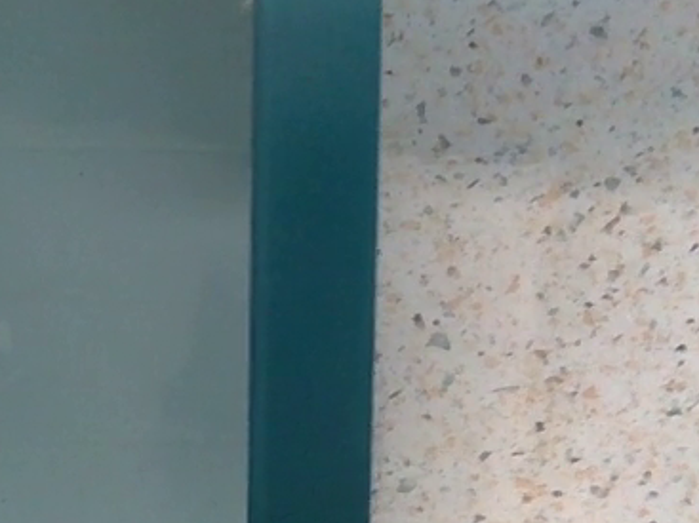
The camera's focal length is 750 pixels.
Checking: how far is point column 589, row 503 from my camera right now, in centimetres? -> 18.0cm.
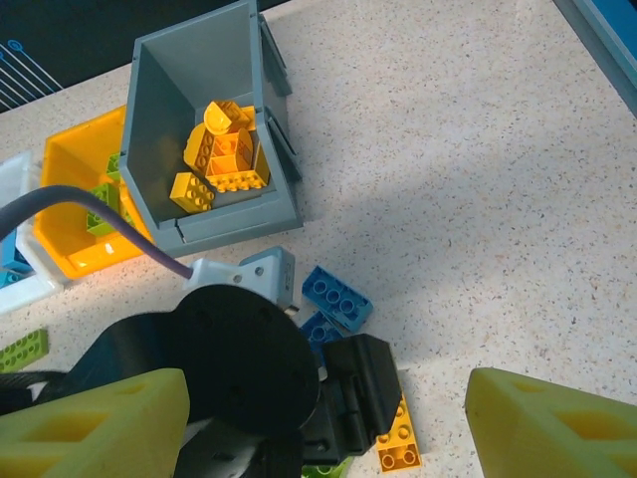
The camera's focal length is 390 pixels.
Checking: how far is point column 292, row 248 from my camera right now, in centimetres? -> 41.6cm.
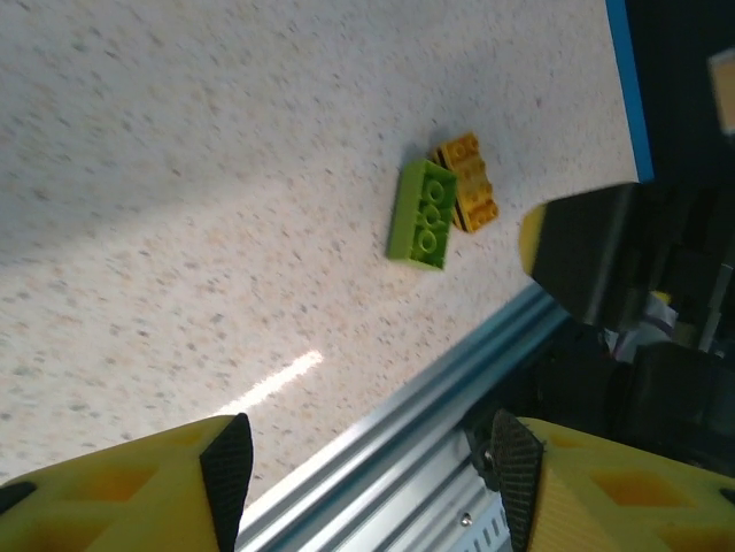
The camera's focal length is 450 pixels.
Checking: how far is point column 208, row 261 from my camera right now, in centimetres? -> 21.8cm.
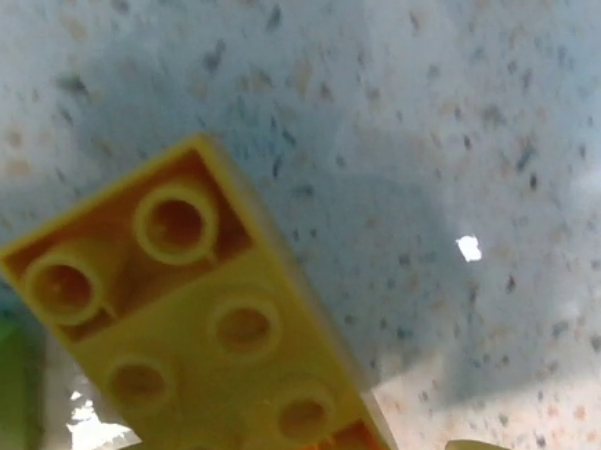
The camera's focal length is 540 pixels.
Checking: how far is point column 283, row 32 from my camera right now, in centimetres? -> 8.1cm.
